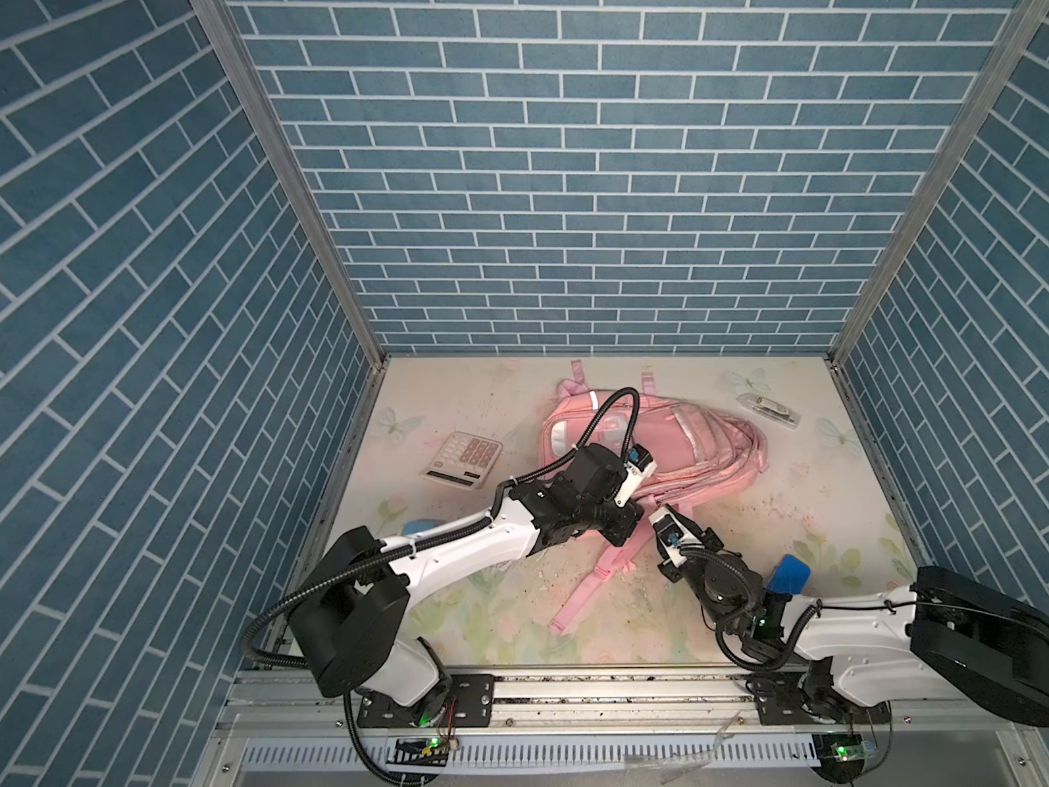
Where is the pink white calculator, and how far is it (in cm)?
(463, 460), 101.1 cm
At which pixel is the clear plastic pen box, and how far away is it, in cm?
(775, 411), 111.4 cm
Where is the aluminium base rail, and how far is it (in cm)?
(526, 707), 75.8 cm
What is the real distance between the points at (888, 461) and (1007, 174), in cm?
59.1
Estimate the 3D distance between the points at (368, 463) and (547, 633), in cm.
52.1
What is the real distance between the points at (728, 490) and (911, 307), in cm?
56.8
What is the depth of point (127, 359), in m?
0.593
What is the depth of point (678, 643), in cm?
81.3
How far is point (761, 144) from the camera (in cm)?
87.7
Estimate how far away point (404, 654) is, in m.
0.550
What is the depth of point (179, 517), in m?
0.661
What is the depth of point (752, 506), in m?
0.975
